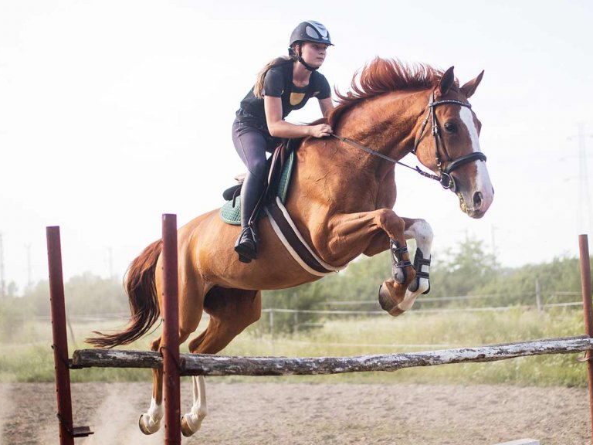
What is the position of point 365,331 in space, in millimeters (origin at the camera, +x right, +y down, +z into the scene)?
(1525, 2394, 14517)

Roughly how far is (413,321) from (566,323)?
14.0 ft

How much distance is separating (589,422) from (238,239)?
4478 millimetres

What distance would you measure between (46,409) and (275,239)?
18.5 ft

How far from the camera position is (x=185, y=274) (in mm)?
4680

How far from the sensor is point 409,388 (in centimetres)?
934

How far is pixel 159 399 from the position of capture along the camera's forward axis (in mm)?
4684

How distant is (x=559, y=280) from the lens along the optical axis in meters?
21.6

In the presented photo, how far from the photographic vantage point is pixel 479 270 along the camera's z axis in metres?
28.3

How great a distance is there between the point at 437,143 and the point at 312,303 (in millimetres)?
11703

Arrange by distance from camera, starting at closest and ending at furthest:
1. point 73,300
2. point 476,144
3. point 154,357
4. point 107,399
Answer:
point 154,357
point 476,144
point 107,399
point 73,300

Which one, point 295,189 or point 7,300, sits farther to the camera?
point 7,300

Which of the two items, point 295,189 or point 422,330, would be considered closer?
point 295,189

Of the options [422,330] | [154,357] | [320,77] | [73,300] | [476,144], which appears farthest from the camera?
[73,300]

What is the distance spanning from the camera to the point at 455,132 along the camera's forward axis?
12.0 feet

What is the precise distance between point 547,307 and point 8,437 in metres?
12.8

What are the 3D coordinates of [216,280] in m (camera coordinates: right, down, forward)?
(-0.56, 0.41, 4.58)

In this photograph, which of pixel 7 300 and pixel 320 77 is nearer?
pixel 320 77

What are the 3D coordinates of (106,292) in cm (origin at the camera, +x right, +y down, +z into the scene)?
(-644, 236, 2228)

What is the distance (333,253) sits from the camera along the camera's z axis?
12.5 feet

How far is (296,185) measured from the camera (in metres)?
4.05

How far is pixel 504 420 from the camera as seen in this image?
6.74 metres

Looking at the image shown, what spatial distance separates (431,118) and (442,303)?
68.5ft
